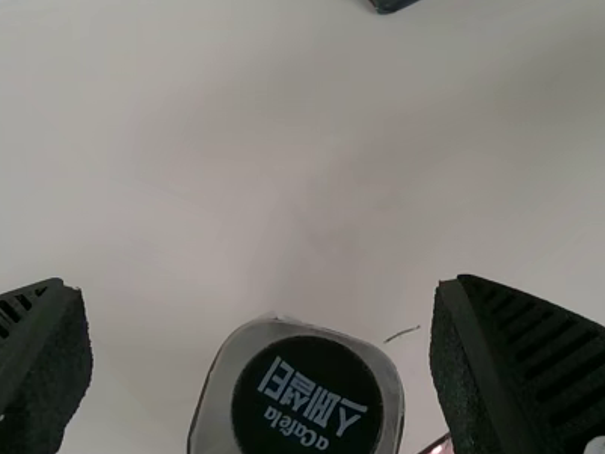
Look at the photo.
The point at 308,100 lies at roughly 38 cm from the camera.
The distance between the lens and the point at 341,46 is 39 cm.
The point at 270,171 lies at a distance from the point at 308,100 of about 6 cm.
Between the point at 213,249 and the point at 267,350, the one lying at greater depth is the point at 213,249.
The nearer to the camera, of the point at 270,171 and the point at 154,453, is the point at 154,453.
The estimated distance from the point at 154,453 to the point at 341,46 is 27 cm.
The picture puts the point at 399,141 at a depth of 37 cm.
